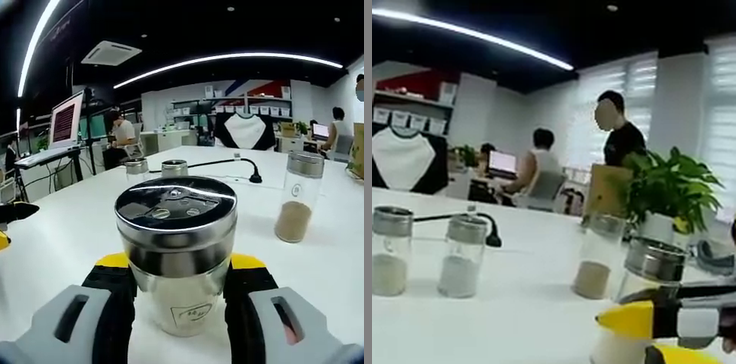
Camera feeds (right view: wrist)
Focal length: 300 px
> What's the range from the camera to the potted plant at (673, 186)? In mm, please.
~935 mm
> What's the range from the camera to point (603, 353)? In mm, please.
~230 mm
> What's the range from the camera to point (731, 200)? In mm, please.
~2225 mm
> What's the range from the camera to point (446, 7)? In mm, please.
~3110 mm
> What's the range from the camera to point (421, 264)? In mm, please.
~371 mm
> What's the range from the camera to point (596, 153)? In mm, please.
~3765 mm
